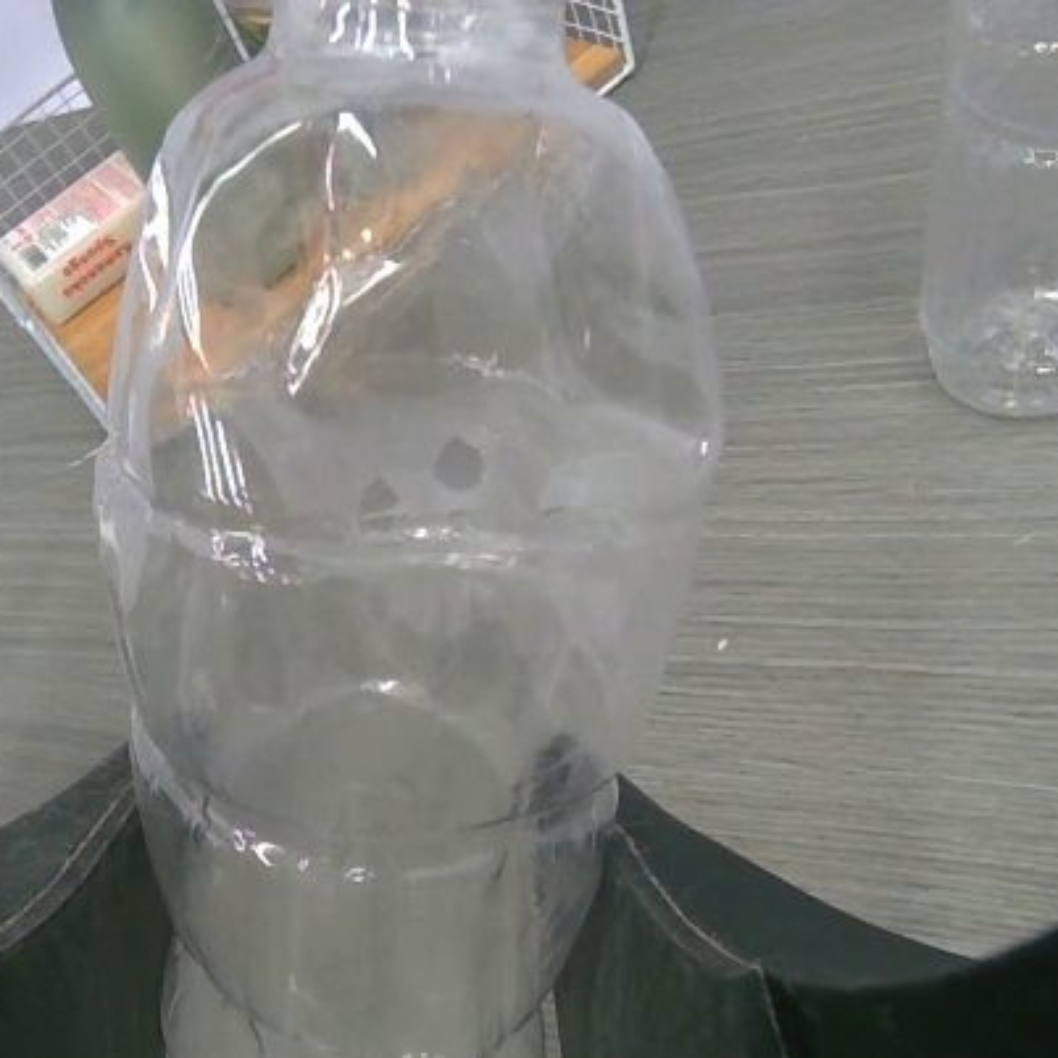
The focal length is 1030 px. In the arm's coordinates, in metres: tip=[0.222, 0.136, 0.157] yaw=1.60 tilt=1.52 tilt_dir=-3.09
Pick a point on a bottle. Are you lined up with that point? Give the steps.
Bottle: at (401, 475)
Where the gripper would land if lowered vertically: (605, 1025)
Gap right in the image ~ 0.032 m (measured in the arm's xy plane; from this camera angle, the point appears left of the landing spot)
Gap up in the image ~ -0.018 m (measured in the arm's xy plane; from this camera angle, the point appears above the landing spot)
Image right, in the arm's axes = (cos(yaw), sin(yaw)) = (cos(1.60), sin(1.60)) = (-0.029, 1.000)
Image up, in the arm's axes = (-sin(yaw), cos(yaw)) = (-1.000, -0.029)
Move = gap right * image right + gap up * image up = 0.032 * (-0.029, 1.000) + (-0.018) * (-1.000, -0.029) = (0.017, 0.033) m
Target = tip + move = (0.222, 0.136) + (0.017, 0.033) = (0.239, 0.169) m
Distance to move = sqrt(0.017**2 + 0.033**2) = 0.037 m
Lined up (within 0.02 m)? 0.037 >= 0.02, so no
